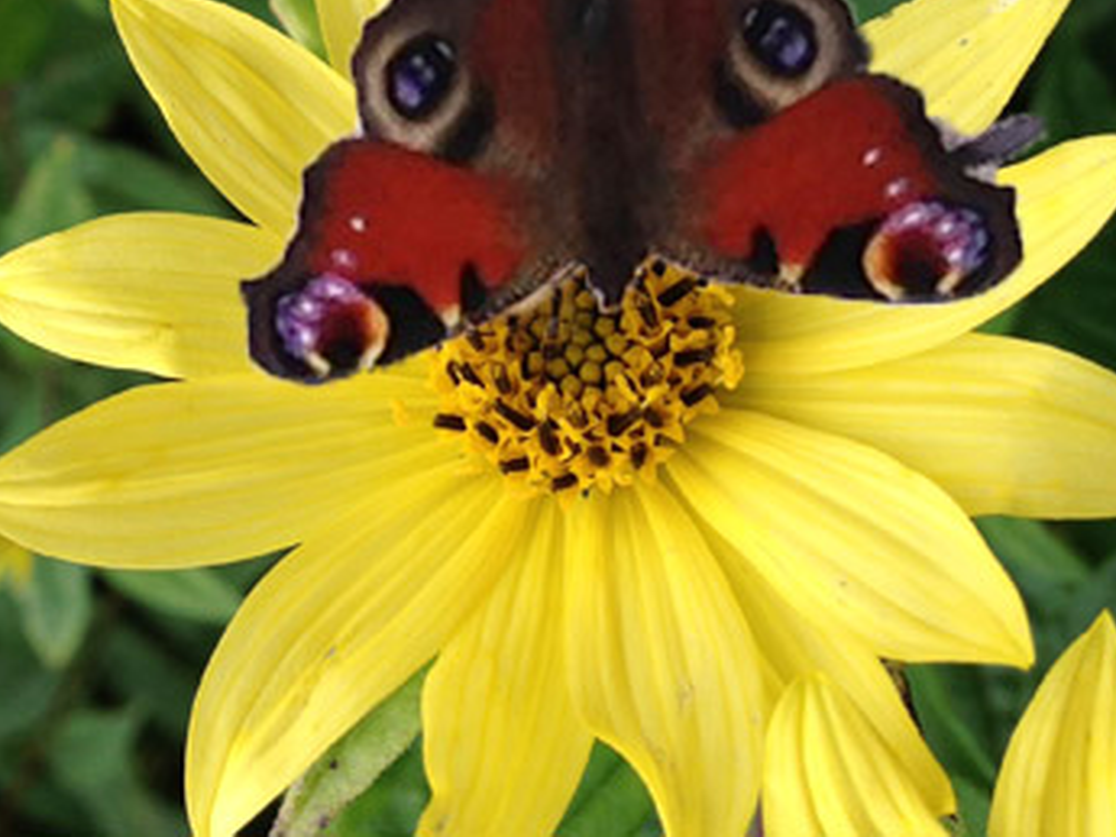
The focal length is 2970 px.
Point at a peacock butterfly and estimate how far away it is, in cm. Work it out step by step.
Pixel: (619, 143)
Edges: (308, 176), (1027, 117)
Span in pixels = √((1027 - 308)² + (176 - 117)²) = 721 px
True span ≈ 4.6 cm
Depth = focal length · true span / span in pixels = 2970 · 4.6 / 721 = 18.9 cm
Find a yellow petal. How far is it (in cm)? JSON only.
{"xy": [205, 473], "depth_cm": 21.3}
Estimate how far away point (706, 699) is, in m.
0.208
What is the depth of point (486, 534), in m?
0.217
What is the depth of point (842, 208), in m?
0.189
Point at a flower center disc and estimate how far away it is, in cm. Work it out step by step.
Pixel: (590, 379)
Edges: (438, 424), (732, 334)
Span in pixels = √((732 - 438)² + (424 - 334)²) = 307 px
True span ≈ 2.3 cm
Depth = focal length · true span / span in pixels = 2970 · 2.3 / 307 = 22.3 cm
